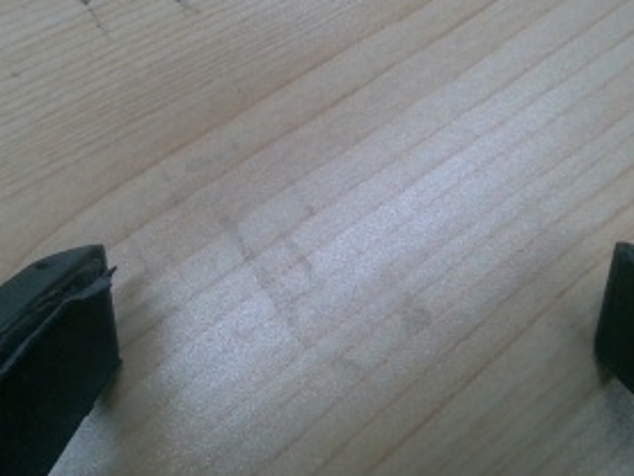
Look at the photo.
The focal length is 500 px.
Where along the depth axis is point (573, 83), counting from the camera? Use a full sentence.
Answer: From the viewpoint of this photo, point (573, 83) is 12.1 centimeters away.
How far back from the lens is point (74, 390)? Use a full sentence.
Answer: Measured from the camera, point (74, 390) is 7.2 centimeters away.
quick q: point (362, 78) under 30 centimeters from the cam? Answer yes or no.
Answer: yes
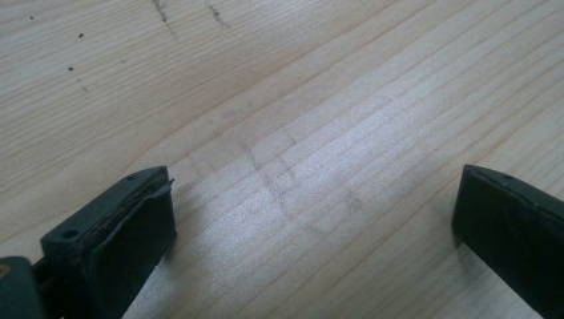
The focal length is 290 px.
Where along the depth axis is point (398, 290), counting from the camera? Use a full sentence.
Answer: From the viewpoint of this photo, point (398, 290) is 9.1 centimeters away.
How far back from the lens is point (526, 67)? Use a full sentence.
Answer: Measured from the camera, point (526, 67) is 12.0 centimeters away.
quick q: point (480, 180) under 10 centimeters from the cam? Answer yes or no.
Answer: yes
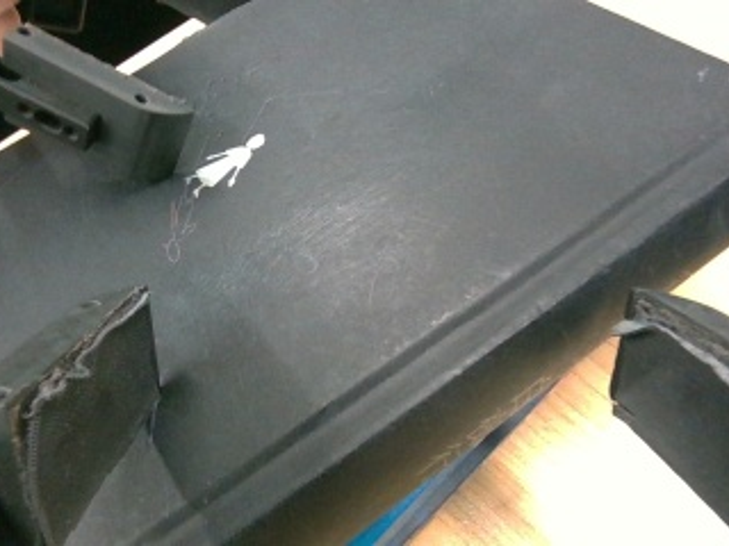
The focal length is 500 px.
Where along the depth axis is point (461, 87), counting from the camera? Use a full sentence.
Answer: From the viewpoint of this photo, point (461, 87) is 12.7 centimeters away.
How far back from the lens is point (374, 385)? Use a full sentence.
Answer: Measured from the camera, point (374, 385) is 8.5 centimeters away.
quick q: point (197, 221) under 30 centimeters from the cam? Answer yes or no.
Answer: yes
